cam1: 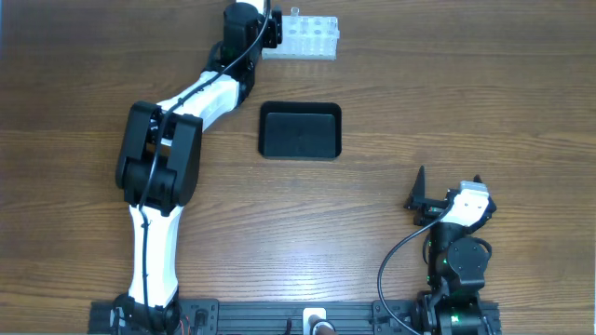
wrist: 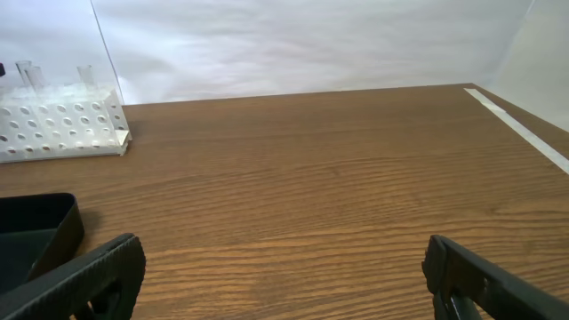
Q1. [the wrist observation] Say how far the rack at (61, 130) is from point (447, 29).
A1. 71.6 cm

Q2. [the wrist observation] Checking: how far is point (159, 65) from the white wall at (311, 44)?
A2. 29.6 cm

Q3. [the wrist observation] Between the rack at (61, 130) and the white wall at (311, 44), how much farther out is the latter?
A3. 18.3 cm

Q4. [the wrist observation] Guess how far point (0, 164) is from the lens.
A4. 40.6 cm

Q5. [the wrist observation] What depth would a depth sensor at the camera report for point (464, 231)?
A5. 31.1 cm

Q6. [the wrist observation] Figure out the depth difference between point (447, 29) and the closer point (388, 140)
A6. 13.7 cm

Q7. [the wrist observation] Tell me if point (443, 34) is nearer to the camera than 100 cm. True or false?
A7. True

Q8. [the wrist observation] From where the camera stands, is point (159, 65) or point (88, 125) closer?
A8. Point (88, 125)

